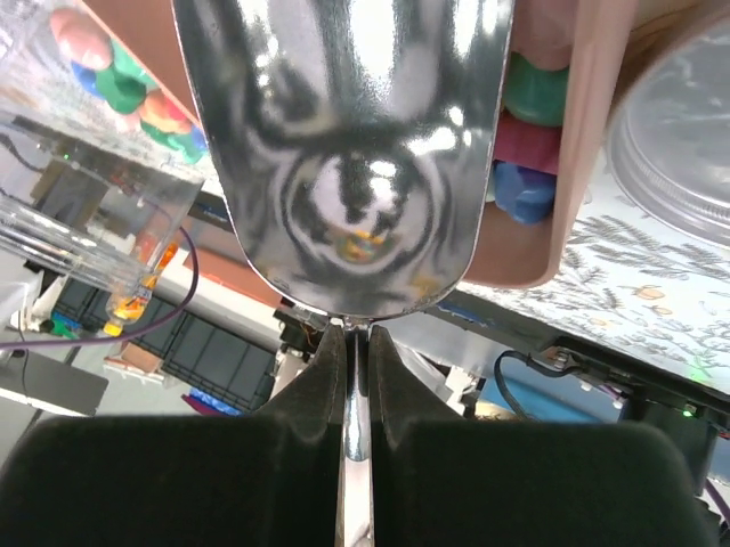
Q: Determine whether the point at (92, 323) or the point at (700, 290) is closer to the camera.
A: The point at (700, 290).
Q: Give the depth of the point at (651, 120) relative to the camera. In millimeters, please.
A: 109 millimeters.
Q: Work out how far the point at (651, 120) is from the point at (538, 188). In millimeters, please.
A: 30 millimeters.
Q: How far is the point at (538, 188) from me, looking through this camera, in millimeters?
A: 123 millimeters.
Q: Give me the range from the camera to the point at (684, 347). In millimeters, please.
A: 243 millimeters.
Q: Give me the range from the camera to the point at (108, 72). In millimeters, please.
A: 176 millimeters.
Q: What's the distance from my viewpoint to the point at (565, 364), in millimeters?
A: 401 millimeters.
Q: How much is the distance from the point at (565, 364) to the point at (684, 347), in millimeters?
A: 162 millimeters.
